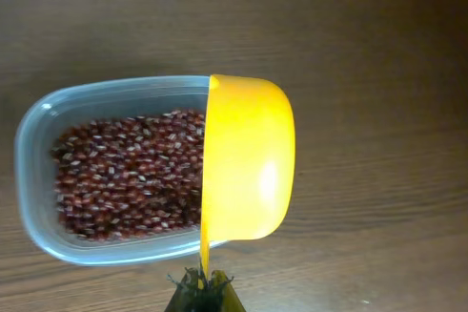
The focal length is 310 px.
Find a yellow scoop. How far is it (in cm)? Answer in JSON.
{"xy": [248, 148], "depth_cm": 10.3}
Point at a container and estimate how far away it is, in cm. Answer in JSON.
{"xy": [142, 95], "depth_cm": 22.3}
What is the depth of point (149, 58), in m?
0.301
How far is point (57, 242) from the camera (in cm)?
18.5
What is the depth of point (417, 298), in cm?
29.2
